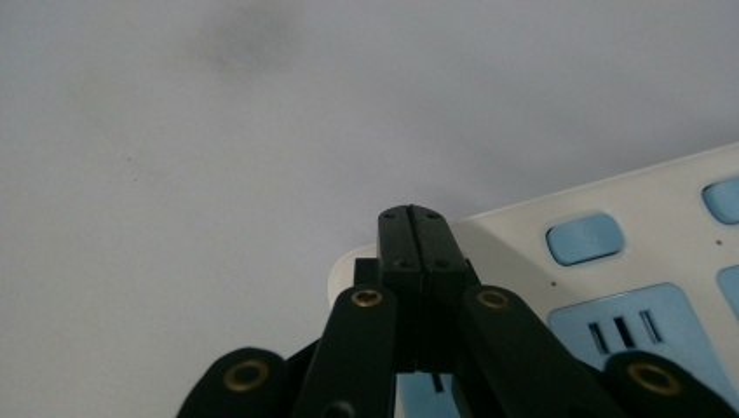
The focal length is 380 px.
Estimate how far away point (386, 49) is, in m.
0.171
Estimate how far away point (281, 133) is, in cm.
16.8
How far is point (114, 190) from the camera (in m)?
0.179
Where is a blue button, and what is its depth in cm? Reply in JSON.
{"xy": [583, 235], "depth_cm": 10.3}
